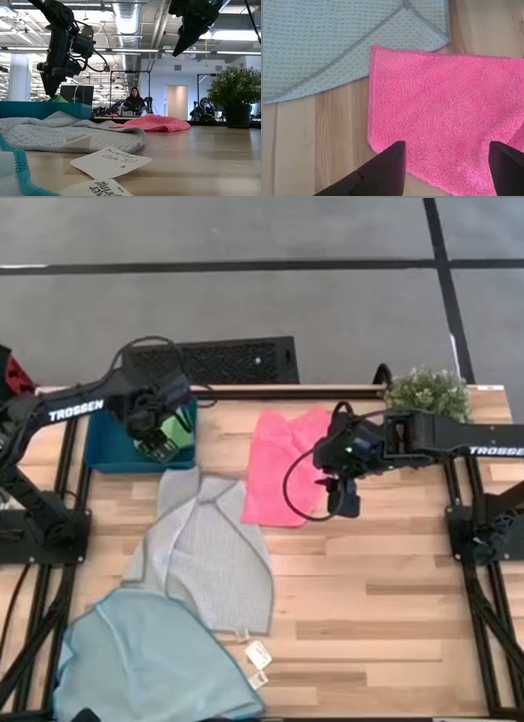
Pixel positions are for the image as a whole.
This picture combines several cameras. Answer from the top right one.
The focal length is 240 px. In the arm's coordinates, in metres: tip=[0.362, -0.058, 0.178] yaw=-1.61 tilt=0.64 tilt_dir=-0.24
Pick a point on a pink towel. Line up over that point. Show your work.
Pink towel: at (475, 118)
Where the gripper would land: (412, 164)
Error right in the picture ≈ 0.082 m
Error up in the picture ≈ 0.059 m
Picture right, in the arm's axes = (cos(yaw), sin(yaw)) = (cos(-1.61), sin(-1.61)) = (-0.039, -0.999)
Picture up, in the arm's axes = (-sin(yaw), cos(yaw)) = (0.999, -0.039)
Move = error right × picture right + error up × picture up = 0.082 × (-0.039, -0.999) + 0.059 × (0.999, -0.039) = (0.056, -0.084) m
Goal = tip + move = (0.362, -0.058) + (0.056, -0.084) = (0.418, -0.142) m
Distance to move = √(0.056² + (-0.084)²) = 0.101 m
Lined up before the move (within 0.02 m)? 0.101 ≥ 0.02, so no
